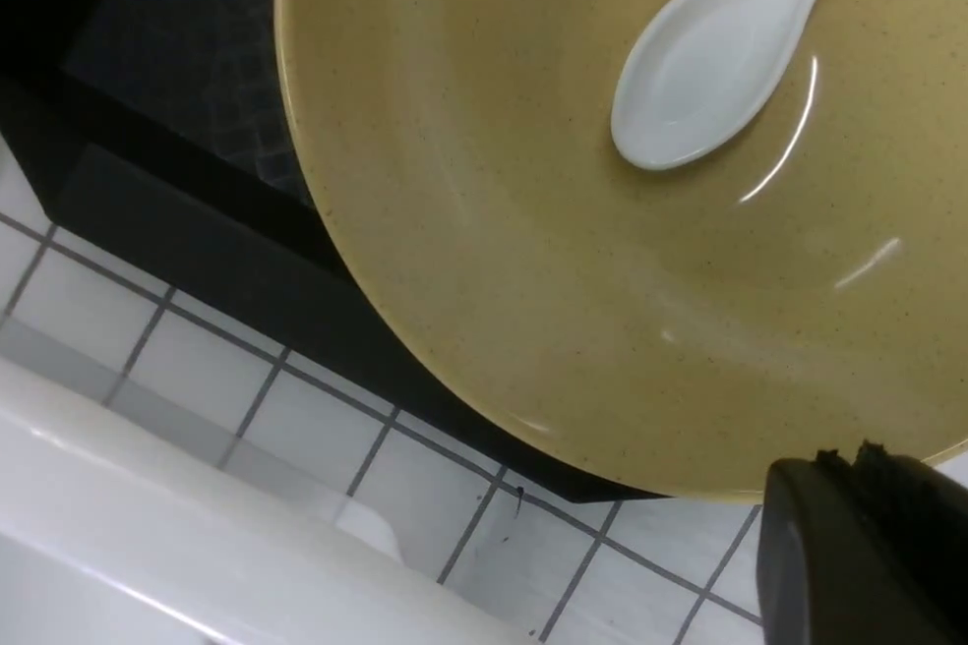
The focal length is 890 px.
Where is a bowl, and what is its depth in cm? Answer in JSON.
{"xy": [562, 262], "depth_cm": 24.5}
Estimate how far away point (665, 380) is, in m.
0.227
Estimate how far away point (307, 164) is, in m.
0.186
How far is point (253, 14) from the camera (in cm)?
26.3
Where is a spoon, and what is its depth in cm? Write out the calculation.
Position in the image: (700, 96)
Endpoints: (665, 5), (782, 75)
Size in pixels = sqrt((782 - 665)**2 + (75 - 5)**2) = 136 px
Physical size ~ 3.9 cm
Distance = focal length * physical size / size in pixels = 890 * 3.9 / 136 = 25.5 cm
